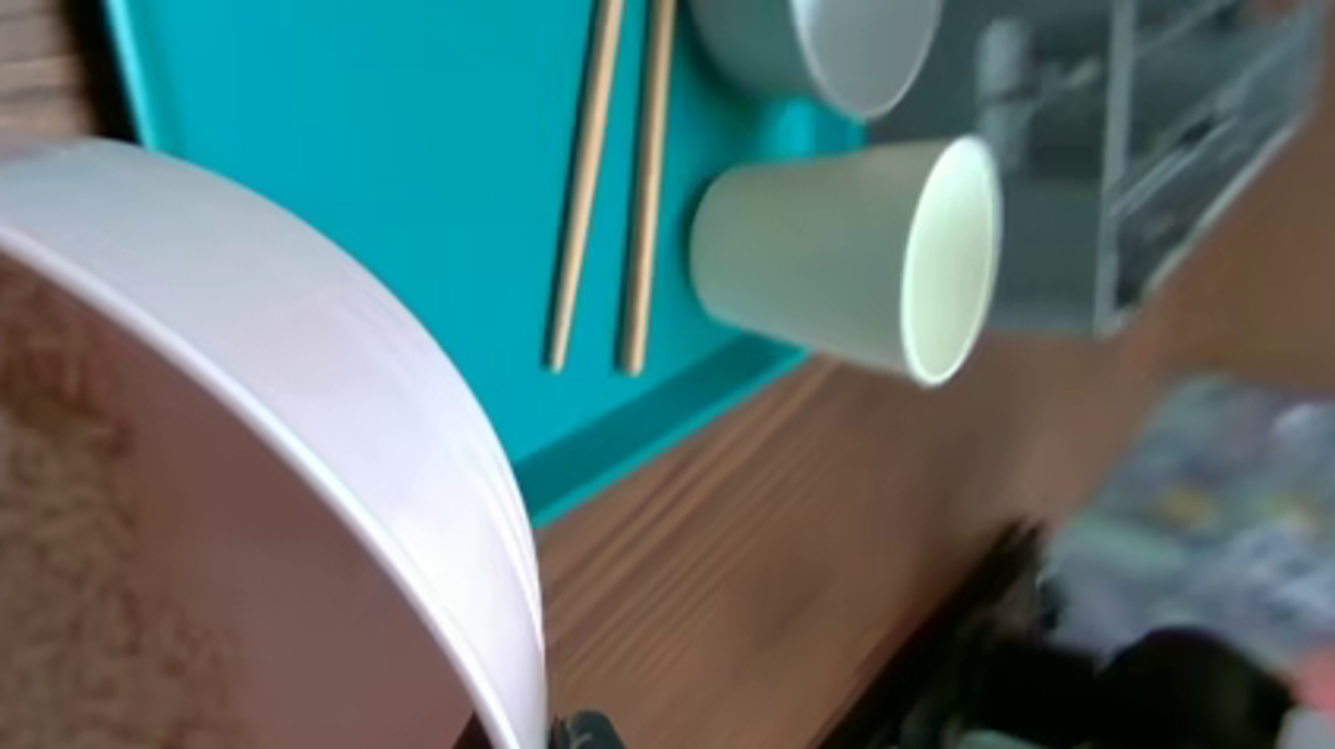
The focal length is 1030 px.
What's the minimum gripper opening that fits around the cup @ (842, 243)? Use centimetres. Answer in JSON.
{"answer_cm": 6.5}

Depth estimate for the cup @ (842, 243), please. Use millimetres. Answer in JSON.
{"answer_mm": 312}

